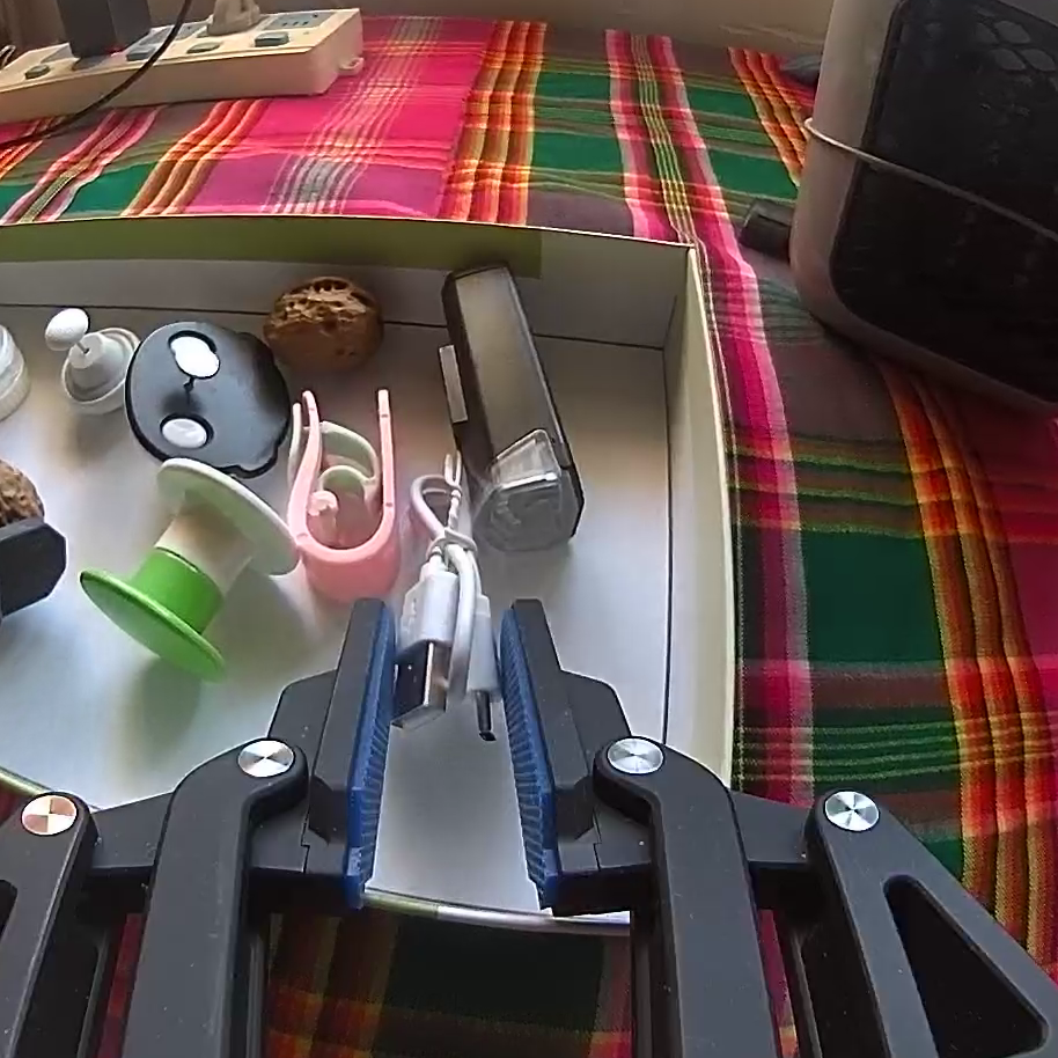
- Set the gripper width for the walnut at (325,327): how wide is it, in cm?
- 2.8 centimetres.
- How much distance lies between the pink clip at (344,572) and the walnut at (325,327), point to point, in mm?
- 61 millimetres.
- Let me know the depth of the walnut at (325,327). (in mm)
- 165 millimetres.
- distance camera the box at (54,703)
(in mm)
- 129 millimetres.
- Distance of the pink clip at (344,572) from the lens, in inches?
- 5.2 inches.
